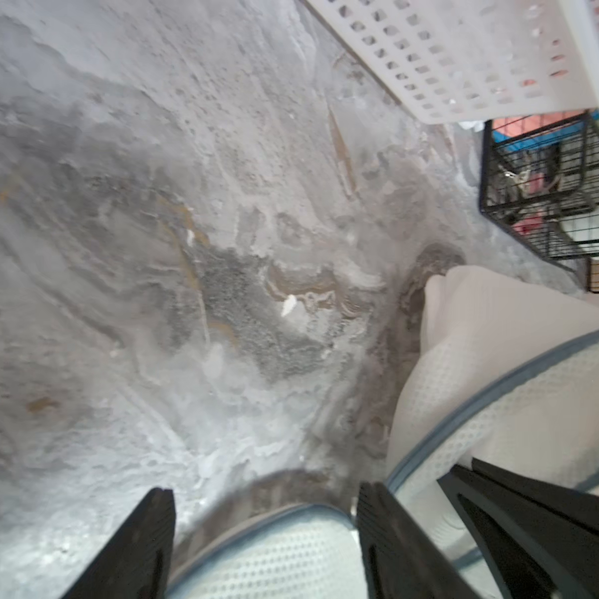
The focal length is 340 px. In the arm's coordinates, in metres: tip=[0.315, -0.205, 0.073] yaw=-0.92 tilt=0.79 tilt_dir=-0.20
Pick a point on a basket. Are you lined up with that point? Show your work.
Basket: pixel (482, 59)
Where the gripper would land if it went straight down: (183, 437)
Offset right in the image ≈ 0.125 m
Offset up in the image ≈ 0.165 m
Image right, in the arm's axes = (cos(yaw), sin(yaw)) = (cos(-0.92), sin(-0.92)) = (0.606, -0.796)
Image up, in the arm's axes = (-sin(yaw), cos(yaw)) = (0.796, 0.606)
Move = offset right × image right + offset up × image up = 0.125 × (0.606, -0.796) + 0.165 × (0.796, 0.606) = (0.207, 0.000) m
Goal = tip + move = (0.315, -0.205) + (0.207, 0.000) = (0.522, -0.205) m
Distance to move = √(0.207² + 0.000²) = 0.207 m
Lined up (within 0.02 m)? 0.207 ≥ 0.02, so no
